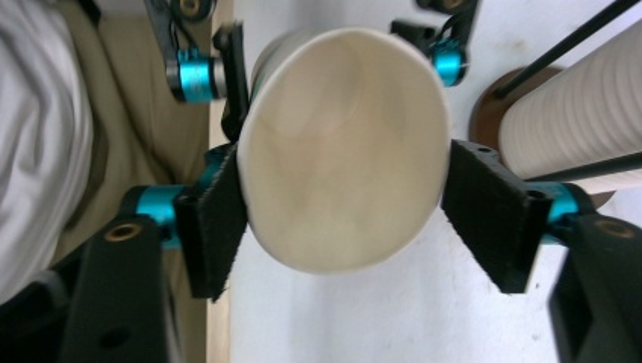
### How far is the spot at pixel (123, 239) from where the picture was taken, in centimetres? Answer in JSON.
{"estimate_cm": 6.6}

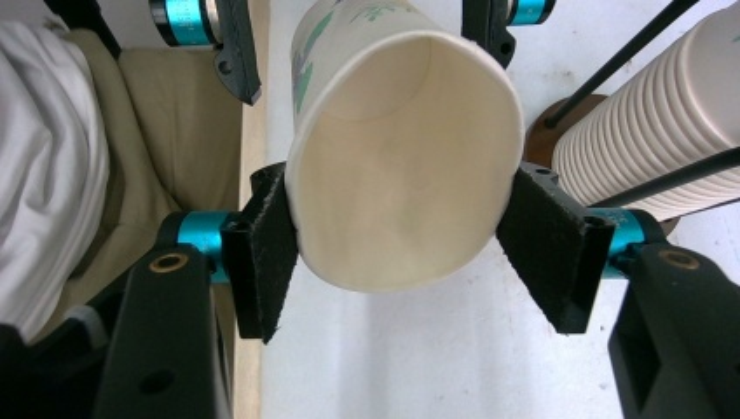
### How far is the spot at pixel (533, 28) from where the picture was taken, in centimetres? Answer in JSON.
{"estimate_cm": 27.5}

